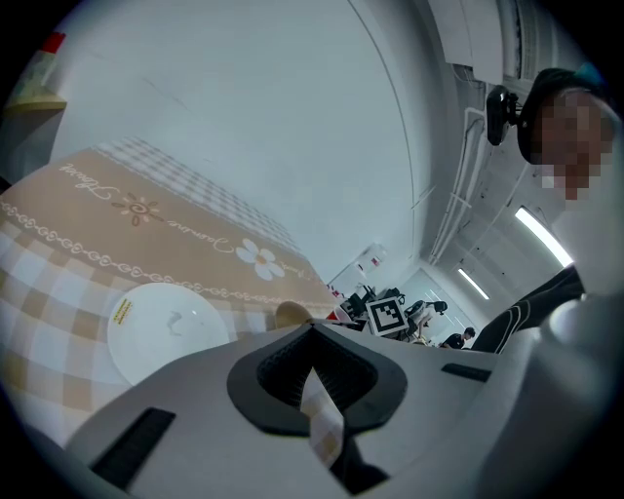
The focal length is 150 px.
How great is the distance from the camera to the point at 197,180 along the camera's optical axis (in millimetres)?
506

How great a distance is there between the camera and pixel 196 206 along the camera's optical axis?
0.38m

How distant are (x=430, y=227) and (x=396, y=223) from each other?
177.4 centimetres

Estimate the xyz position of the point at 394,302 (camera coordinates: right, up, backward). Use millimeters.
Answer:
(157, -97, -245)

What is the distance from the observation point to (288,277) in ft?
1.68

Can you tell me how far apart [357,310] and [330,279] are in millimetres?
748

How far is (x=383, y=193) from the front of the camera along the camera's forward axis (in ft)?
4.66

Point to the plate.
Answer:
[161,330]

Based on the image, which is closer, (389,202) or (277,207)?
(277,207)

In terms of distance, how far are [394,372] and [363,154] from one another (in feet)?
4.33

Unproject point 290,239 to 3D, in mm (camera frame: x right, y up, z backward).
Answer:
(-126, 73, -902)

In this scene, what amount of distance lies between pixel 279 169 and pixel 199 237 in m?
0.70

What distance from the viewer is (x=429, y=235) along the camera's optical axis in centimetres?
318.3

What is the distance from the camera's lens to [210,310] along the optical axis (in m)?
0.20

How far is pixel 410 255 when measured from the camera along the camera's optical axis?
11.113 ft

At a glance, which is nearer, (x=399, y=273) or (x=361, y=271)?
(x=361, y=271)

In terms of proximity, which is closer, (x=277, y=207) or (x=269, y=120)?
(x=269, y=120)

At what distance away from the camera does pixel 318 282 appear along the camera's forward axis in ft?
2.30
